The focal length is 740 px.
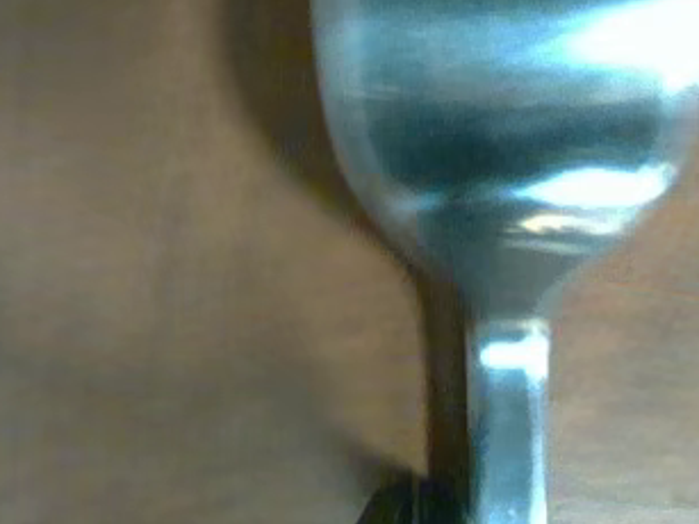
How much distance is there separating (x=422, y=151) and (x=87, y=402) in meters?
0.054

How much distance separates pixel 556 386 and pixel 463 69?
38 millimetres

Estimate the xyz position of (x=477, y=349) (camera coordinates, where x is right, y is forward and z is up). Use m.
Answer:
(0.014, 0.077, -0.009)

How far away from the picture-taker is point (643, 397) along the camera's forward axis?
0.080 metres

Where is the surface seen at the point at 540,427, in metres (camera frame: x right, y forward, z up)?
(0.021, 0.081, -0.018)

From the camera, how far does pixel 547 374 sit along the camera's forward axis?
3.11 inches

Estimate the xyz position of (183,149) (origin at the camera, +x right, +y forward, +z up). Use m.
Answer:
(-0.017, 0.077, 0.011)

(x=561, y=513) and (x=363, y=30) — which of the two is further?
(x=561, y=513)

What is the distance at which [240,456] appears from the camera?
9.4 cm

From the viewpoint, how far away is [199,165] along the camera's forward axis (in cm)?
7.7

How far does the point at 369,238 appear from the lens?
0.077 m

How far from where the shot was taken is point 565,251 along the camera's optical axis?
0.232 feet

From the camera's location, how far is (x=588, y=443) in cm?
8.4

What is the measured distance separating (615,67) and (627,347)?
1.22 inches

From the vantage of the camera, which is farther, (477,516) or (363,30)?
(477,516)

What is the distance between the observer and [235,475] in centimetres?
9.5

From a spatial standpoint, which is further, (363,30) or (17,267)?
(17,267)

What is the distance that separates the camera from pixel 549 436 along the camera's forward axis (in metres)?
0.084

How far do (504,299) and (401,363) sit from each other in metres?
0.015

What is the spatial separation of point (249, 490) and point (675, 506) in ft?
0.172
